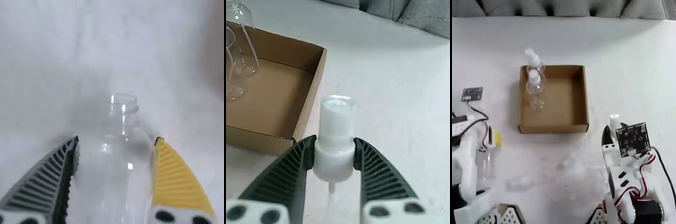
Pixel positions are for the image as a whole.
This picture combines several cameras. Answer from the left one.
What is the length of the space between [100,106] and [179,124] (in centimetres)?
4.8

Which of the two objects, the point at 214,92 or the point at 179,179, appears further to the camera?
the point at 214,92

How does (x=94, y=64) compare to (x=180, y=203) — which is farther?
(x=94, y=64)

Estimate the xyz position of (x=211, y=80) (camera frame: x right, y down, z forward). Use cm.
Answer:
(5.5, -1.7, 12.0)

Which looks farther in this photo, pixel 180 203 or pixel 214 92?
pixel 214 92

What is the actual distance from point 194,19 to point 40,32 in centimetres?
7.8

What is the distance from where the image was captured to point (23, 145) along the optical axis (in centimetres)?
12.5

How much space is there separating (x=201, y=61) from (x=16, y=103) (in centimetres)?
10.4

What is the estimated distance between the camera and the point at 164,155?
11.2 centimetres

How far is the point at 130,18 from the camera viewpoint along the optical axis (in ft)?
0.35

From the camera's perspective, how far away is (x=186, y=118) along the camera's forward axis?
12.6cm

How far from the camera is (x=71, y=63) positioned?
0.367 ft

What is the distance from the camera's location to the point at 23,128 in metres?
0.12

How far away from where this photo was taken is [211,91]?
0.399 ft

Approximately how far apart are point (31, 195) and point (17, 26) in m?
0.08

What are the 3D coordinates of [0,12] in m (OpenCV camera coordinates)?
(-0.056, -0.050, 0.102)

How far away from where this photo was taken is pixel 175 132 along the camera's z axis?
128 millimetres
